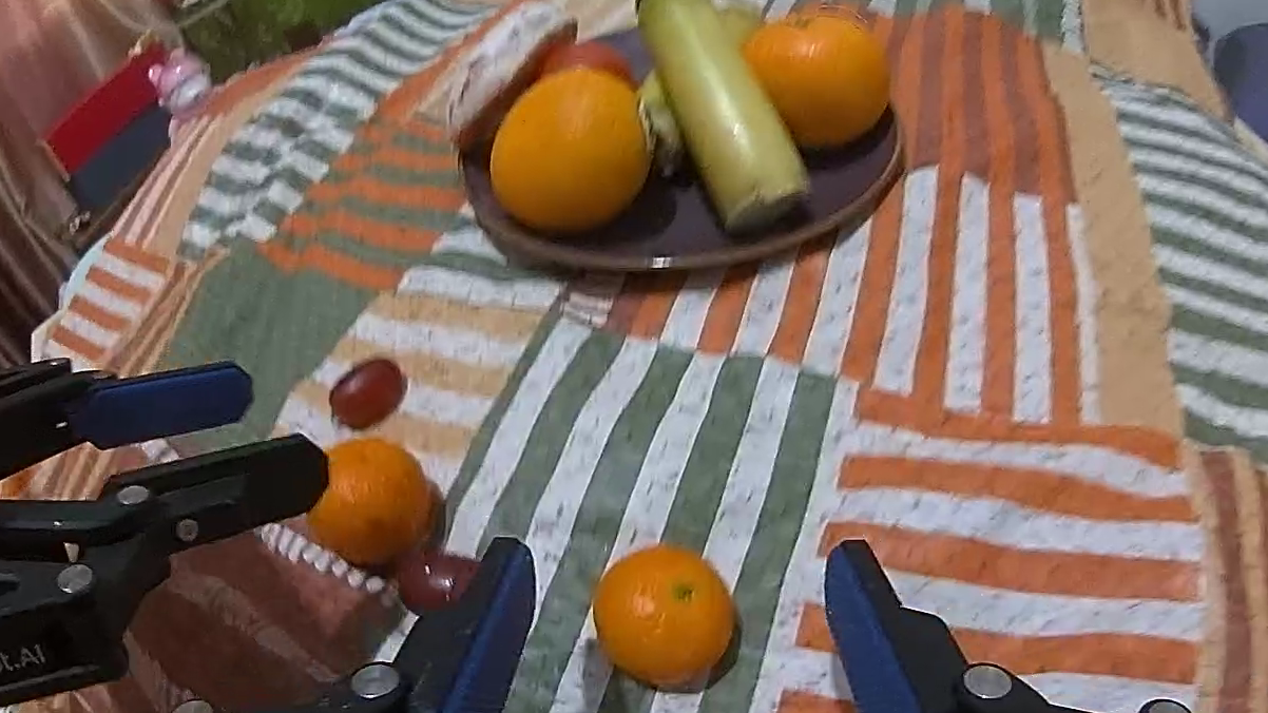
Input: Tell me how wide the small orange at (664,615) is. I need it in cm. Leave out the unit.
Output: 3.5
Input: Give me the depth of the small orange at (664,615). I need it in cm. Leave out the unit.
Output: 14.0
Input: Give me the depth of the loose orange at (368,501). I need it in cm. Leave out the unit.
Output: 16.0
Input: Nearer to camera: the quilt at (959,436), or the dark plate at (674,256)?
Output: quilt
